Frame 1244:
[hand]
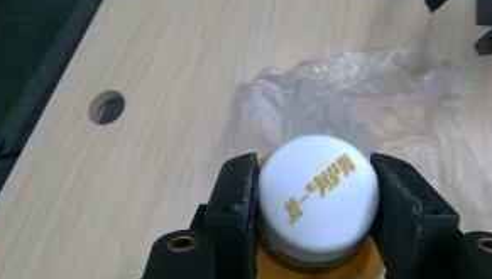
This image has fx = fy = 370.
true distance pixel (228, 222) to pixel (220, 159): 36 cm
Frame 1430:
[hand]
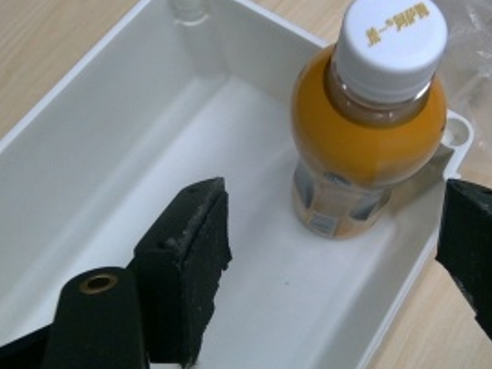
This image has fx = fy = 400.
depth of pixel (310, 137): 14 cm
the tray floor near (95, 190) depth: 28 cm
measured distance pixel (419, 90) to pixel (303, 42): 12 cm
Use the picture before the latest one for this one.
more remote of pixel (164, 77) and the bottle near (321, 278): pixel (164, 77)
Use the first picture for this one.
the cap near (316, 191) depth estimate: 9 cm
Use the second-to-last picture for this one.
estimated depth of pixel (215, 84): 47 cm
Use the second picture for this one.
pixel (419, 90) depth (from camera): 11 cm
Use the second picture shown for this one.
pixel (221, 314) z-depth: 25 cm
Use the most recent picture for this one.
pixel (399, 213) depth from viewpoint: 24 cm
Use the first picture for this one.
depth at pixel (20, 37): 158 cm
